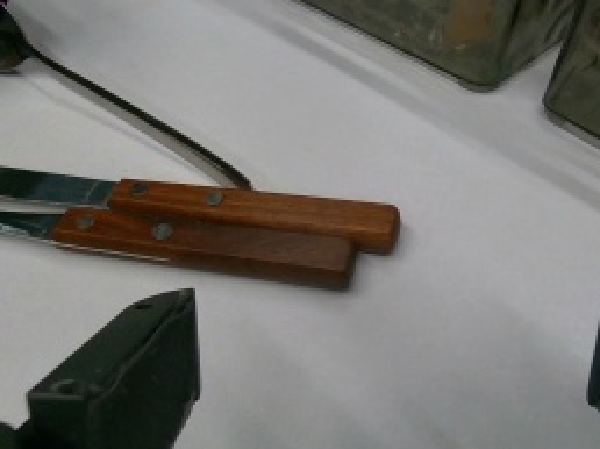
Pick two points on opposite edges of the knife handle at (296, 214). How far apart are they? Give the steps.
Actual size ~ 9.5 cm
Edges: (119, 186), (397, 231)
Size in the image = sqrt((397 - 119)**2 + (231 - 186)**2) = 282 px
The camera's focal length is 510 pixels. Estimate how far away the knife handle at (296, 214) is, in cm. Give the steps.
Depth = focal length * actual size / size in the image = 510 * 9.5 / 282 = 17.2 cm
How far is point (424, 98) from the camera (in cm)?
21.6
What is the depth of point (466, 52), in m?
0.211
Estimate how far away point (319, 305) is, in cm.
15.3
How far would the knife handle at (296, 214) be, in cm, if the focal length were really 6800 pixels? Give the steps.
Depth = focal length * actual size / size in the image = 6800 * 9.5 / 282 = 229.1 cm
